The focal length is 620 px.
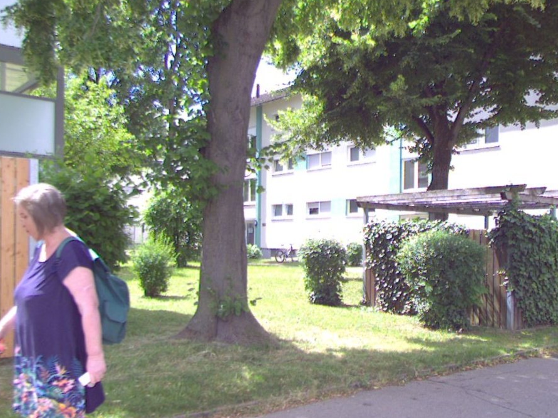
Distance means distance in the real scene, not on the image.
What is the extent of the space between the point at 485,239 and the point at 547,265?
3.62 feet

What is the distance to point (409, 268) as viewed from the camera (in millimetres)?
10167

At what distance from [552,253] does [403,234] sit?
2668 mm

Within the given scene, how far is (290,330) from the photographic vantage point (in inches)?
350

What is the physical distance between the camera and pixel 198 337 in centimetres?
718

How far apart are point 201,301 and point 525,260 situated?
5614mm

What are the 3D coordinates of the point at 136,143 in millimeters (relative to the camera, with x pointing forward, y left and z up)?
(7385, 1636, 717)

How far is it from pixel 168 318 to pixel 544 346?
5504 millimetres

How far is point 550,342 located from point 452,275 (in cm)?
172

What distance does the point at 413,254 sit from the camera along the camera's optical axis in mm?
9945

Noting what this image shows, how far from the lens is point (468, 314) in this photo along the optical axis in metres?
9.76

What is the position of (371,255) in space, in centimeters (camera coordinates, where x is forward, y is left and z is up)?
(1246, -189, -91)

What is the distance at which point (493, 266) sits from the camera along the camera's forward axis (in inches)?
407

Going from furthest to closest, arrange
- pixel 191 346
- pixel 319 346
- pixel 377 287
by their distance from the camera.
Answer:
pixel 377 287
pixel 319 346
pixel 191 346

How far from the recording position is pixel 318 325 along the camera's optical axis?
9475 mm

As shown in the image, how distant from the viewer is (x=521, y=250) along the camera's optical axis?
390 inches

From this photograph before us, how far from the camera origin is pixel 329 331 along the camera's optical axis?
354 inches

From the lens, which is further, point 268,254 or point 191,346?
point 268,254

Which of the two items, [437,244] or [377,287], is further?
[377,287]

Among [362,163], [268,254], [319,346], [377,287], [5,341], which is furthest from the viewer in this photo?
[268,254]

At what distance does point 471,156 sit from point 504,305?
57.8 feet

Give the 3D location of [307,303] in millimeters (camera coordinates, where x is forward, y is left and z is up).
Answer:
(12898, -610, -1899)

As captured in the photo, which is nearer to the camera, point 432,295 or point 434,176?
point 432,295
